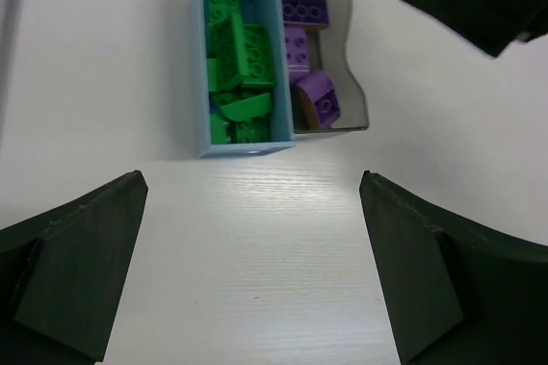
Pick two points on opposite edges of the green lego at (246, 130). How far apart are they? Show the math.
Actual size ≈ 3.3 cm
Opposite edges: (234, 131), (268, 129)
Apparent size = √((268 − 234)² + (131 − 129)²) = 34 px
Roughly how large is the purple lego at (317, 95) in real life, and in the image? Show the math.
Actual size ≈ 5.7 cm
Opposite edges: (310, 75), (328, 127)
Apparent size = √((328 − 310)² + (127 − 75)²) = 55 px
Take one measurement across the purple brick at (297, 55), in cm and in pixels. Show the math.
Actual size ≈ 5.3 cm
Opposite edges: (294, 27), (300, 79)
Apparent size = √((300 − 294)² + (79 − 27)²) = 52 px
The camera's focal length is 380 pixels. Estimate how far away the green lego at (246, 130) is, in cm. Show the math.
Depth = focal length × actual size / apparent size = 380 × 3.3 / 34 = 36.9 cm
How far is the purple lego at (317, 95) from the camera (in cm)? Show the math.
Depth = focal length × actual size / apparent size = 380 × 5.7 / 55 = 39.4 cm
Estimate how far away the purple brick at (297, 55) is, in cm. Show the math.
Depth = focal length × actual size / apparent size = 380 × 5.3 / 52 = 38.7 cm
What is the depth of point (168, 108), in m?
0.36
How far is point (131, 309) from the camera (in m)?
0.32
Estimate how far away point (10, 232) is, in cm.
8.8
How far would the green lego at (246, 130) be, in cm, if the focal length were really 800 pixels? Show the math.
Depth = focal length × actual size / apparent size = 800 × 3.3 / 34 = 77.6 cm
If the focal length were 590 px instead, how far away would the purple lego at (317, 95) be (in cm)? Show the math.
Depth = focal length × actual size / apparent size = 590 × 5.7 / 55 = 61.1 cm
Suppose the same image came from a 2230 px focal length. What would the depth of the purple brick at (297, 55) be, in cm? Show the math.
Depth = focal length × actual size / apparent size = 2230 × 5.3 / 52 = 227.3 cm
